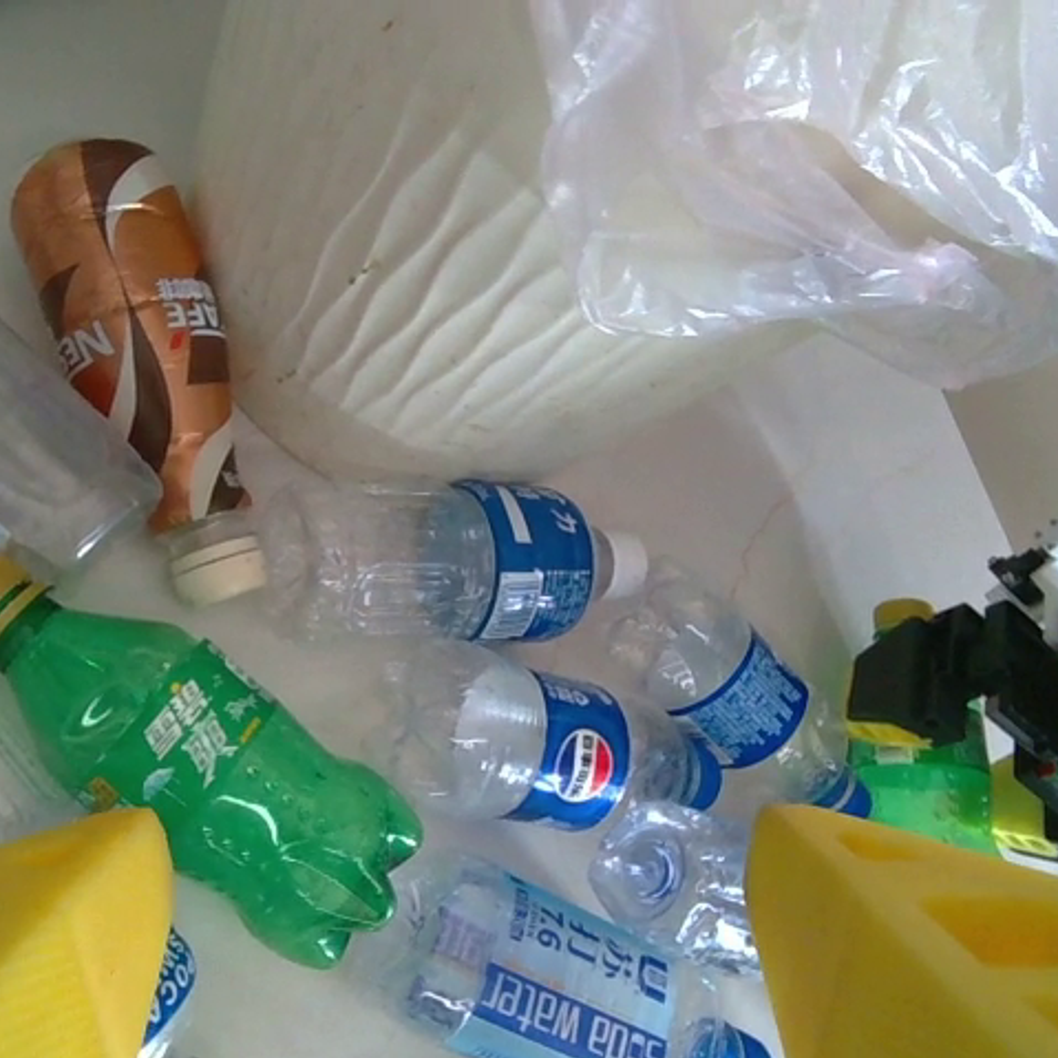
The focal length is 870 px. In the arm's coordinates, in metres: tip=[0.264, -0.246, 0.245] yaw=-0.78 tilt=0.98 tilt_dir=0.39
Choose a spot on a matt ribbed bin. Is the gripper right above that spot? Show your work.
Matt ribbed bin: pixel (398, 266)
Where the gripper would land: (104, 899)
Offset right in the image ≈ 0.035 m
Offset up in the image ≈ 0.165 m
Image right, in the arm's axes = (cos(yaw), sin(yaw)) = (cos(-0.78), sin(-0.78)) = (0.711, -0.703)
Image up, in the arm's axes = (-sin(yaw), cos(yaw)) = (0.703, 0.711)
Move = offset right × image right + offset up × image up = 0.035 × (0.711, -0.703) + 0.165 × (0.703, 0.711) = (0.141, 0.093) m
Goal = tip + move = (0.264, -0.246) + (0.141, 0.093) = (0.405, -0.153) m
Distance to move = √(0.141² + 0.093²) = 0.169 m
Lined up (within 0.02 m)? 0.169 ≥ 0.02, so no
